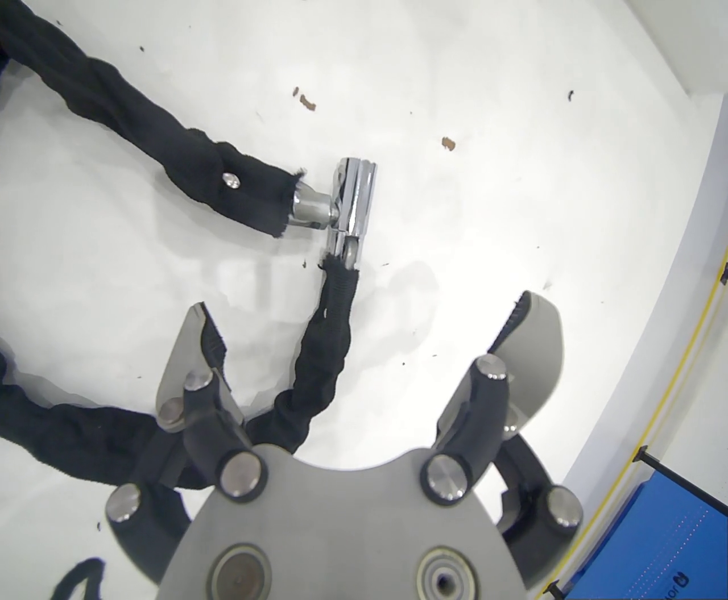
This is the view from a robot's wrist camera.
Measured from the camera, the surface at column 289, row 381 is 16.0cm away.
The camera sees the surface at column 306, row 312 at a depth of 15.2cm.
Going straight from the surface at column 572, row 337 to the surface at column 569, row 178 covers 13.9cm.
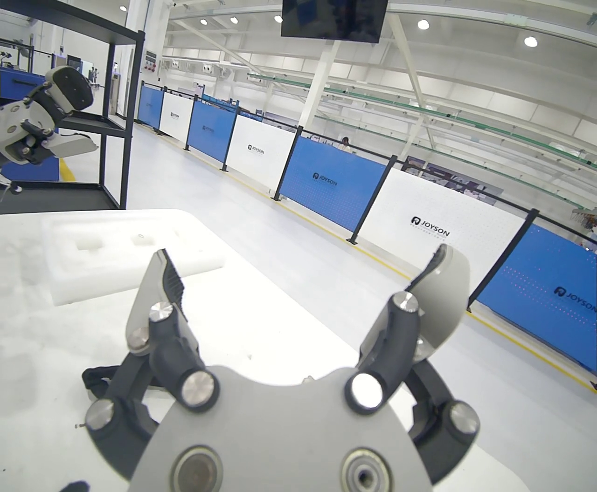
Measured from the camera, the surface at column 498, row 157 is 481.2cm away.
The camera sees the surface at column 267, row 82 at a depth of 583.5cm.
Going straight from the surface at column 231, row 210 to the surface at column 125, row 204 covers 164.8cm.
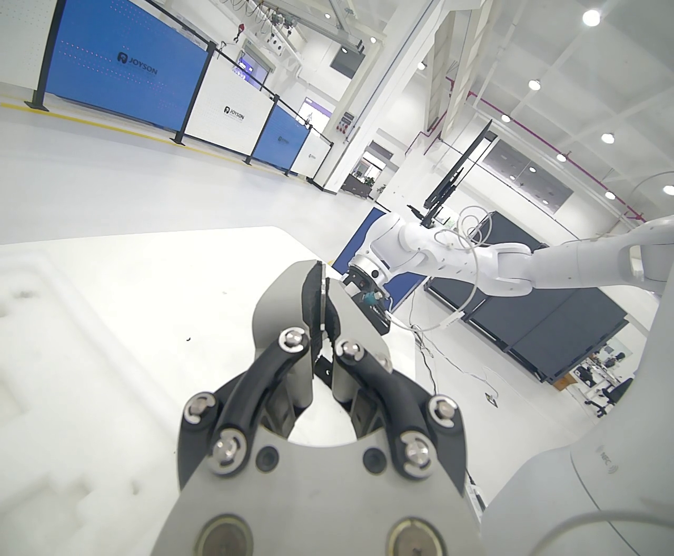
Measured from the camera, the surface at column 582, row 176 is 608.0cm away.
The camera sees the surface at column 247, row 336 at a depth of 39.5cm.
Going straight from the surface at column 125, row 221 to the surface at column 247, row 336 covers 148.0cm.
